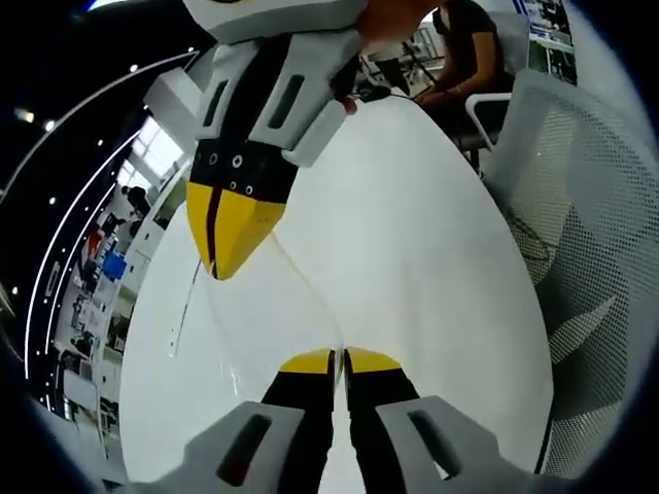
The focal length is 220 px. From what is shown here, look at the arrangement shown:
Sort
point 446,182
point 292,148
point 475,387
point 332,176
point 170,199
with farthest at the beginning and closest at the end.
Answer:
point 170,199, point 332,176, point 446,182, point 475,387, point 292,148

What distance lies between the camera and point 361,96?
0.54 meters

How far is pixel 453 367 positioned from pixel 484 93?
81.7 cm

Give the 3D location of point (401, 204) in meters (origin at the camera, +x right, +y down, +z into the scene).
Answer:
(0.087, -0.057, 0.273)

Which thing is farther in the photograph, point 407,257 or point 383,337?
point 407,257

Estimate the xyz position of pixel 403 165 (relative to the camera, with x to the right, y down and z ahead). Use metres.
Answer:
(0.107, -0.129, 0.313)

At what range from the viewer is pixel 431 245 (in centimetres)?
22.2

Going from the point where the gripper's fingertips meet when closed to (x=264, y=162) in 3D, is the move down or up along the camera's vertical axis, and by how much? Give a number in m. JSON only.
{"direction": "up", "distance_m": 0.084}

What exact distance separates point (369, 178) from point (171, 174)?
5103mm

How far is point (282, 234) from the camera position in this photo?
35.3 centimetres

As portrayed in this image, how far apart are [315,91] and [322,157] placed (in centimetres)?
39.8

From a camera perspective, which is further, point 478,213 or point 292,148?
point 478,213

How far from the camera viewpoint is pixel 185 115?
2.79m

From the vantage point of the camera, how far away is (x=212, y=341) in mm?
293

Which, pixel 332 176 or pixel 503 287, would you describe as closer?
pixel 503 287

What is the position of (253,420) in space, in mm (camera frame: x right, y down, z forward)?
(-25, 53, 48)

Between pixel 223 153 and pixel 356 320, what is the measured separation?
192mm

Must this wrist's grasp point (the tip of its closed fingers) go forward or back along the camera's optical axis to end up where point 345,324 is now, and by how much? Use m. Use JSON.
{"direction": "forward", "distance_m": 0.095}

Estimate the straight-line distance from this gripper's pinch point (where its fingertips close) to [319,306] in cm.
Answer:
12.2

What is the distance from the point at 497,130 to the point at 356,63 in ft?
2.47

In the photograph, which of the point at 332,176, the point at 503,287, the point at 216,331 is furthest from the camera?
the point at 332,176

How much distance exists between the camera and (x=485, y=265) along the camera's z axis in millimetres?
180

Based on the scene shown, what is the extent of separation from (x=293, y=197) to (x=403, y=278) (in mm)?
270

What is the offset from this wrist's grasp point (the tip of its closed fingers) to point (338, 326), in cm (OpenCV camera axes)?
(0.6, 3.3, 9.6)

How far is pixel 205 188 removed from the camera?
85mm

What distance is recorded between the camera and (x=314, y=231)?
32.0cm

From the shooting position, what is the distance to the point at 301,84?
0.07 m
